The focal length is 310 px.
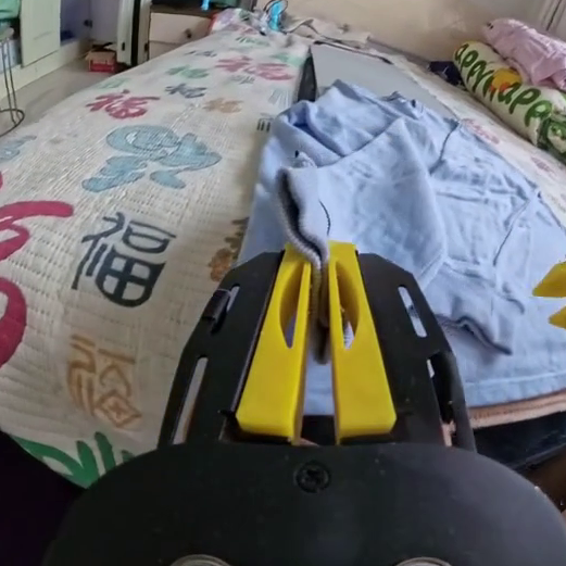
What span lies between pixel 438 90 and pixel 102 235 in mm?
1508

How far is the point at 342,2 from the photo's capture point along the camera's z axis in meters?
1.513

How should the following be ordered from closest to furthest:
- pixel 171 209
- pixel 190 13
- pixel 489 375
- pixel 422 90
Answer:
pixel 489 375
pixel 171 209
pixel 422 90
pixel 190 13

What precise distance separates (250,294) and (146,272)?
0.184 m

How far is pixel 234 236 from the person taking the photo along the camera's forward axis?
29.9 cm

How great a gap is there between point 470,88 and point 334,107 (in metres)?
1.560

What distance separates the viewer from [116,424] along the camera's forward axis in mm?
215

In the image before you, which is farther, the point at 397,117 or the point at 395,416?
the point at 397,117

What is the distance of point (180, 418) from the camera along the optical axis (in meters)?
0.071

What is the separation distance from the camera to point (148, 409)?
0.215m

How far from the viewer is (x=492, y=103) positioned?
1.185m

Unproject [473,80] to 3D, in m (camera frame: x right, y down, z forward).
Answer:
(1.120, -1.185, 1.321)

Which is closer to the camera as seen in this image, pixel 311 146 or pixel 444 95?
pixel 311 146

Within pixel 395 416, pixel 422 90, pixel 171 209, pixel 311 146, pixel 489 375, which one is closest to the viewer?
pixel 395 416

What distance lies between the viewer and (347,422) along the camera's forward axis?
0.212 feet

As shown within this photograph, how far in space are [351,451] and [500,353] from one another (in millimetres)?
268

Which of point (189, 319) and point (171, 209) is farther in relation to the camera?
point (171, 209)

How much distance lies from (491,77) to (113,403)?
200.1 cm

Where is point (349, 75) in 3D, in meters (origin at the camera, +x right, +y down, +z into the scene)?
(0.199, -0.658, 0.813)

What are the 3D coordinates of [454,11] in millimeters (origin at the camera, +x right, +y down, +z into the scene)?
(1215, -1964, 1409)

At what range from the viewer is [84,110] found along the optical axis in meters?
0.402

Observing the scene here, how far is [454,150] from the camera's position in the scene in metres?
0.534

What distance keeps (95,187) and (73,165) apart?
56 mm
